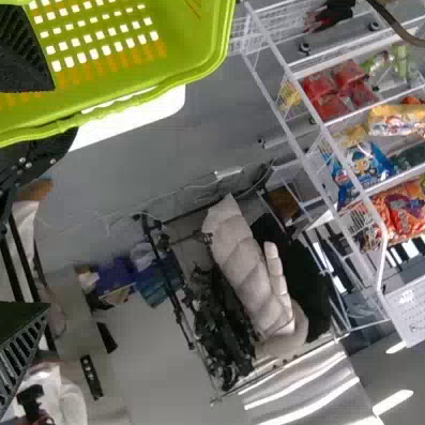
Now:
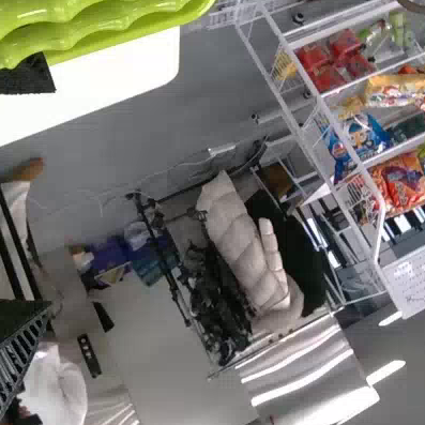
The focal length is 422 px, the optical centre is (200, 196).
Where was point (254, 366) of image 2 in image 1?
[257, 392]
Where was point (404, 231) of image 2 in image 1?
[411, 257]
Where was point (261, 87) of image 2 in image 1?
[268, 113]
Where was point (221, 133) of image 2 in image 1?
[228, 156]
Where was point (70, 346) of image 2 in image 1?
[72, 367]
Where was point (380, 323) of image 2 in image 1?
[387, 351]
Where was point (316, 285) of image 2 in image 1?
[321, 310]
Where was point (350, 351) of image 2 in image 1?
[356, 379]
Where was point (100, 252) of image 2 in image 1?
[105, 272]
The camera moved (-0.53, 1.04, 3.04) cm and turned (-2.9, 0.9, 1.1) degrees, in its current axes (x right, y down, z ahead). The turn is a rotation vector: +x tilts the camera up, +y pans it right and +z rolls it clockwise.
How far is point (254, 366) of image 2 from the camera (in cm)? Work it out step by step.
Same point in image 1: (257, 392)
Lens distortion: small
Corrected for the turn = (257, 392) rotated by (2.9, -0.9, -1.1) degrees = (253, 365)
Parallax in x = 253 - 254 = -1 px, too small to triangulate
Depth ~ 356.2 cm
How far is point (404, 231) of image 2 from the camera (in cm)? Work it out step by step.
Same point in image 1: (411, 257)
Lens distortion: small
Corrected for the turn = (411, 257) rotated by (2.9, -0.9, -1.1) degrees = (403, 231)
Parallax in x = 403 - 404 = -1 px, too small to triangulate
Depth ~ 644.7 cm
